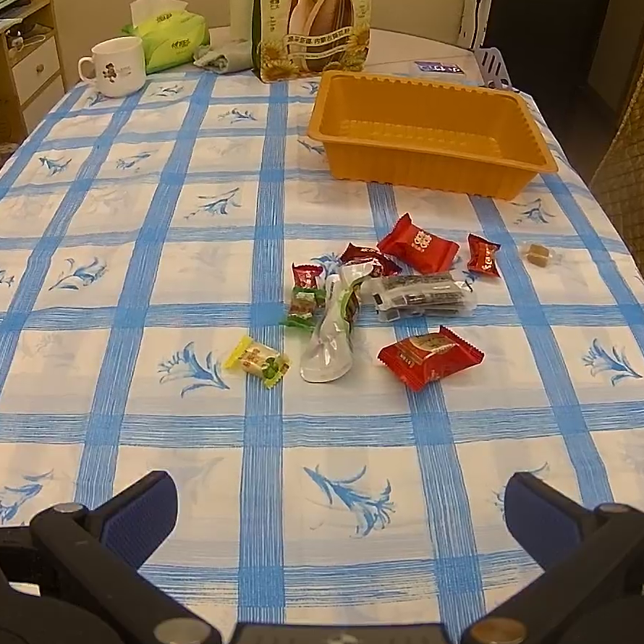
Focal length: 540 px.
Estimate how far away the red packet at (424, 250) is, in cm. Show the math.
Actual size: about 6.5 cm
Opposite edges: (391, 230), (450, 266)
Apparent size = sqrt((450 - 391)^2 + (266 - 230)^2) = 69 px
Distance = focal length * actual size / apparent size = 540 * 6.5 / 69 = 50.9 cm
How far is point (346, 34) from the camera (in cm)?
77.1
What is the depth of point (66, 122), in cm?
68.6
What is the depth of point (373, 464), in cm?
36.4
